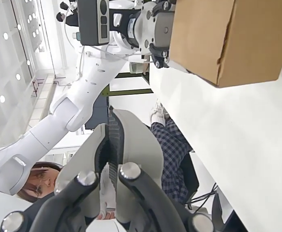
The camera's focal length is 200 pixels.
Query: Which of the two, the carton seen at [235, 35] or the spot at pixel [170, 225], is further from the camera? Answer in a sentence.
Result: The carton seen at [235, 35] is farther.
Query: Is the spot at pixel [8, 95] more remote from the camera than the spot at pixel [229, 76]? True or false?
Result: true
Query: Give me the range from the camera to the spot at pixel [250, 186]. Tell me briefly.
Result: Depth: 0.303 meters.
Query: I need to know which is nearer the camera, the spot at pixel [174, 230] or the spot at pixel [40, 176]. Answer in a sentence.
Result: The spot at pixel [174, 230] is closer to the camera.
